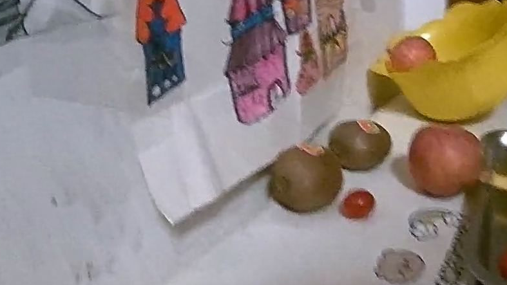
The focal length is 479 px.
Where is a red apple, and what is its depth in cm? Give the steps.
Position in the image: (445, 160)
Endpoints: (441, 124), (449, 197)
Apparent span = sqrt((449 - 441)^2 + (197 - 124)^2) = 73 px
Physical span: about 6.3 cm
Depth = focal length * physical span / apparent span = 479 * 6.3 / 73 = 41.3 cm
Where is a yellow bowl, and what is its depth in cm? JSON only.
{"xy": [464, 75], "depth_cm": 48.9}
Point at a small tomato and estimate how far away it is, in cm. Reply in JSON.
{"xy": [355, 202], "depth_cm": 37.3}
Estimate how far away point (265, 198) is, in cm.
40.7
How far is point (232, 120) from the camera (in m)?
0.35
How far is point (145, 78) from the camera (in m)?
0.28
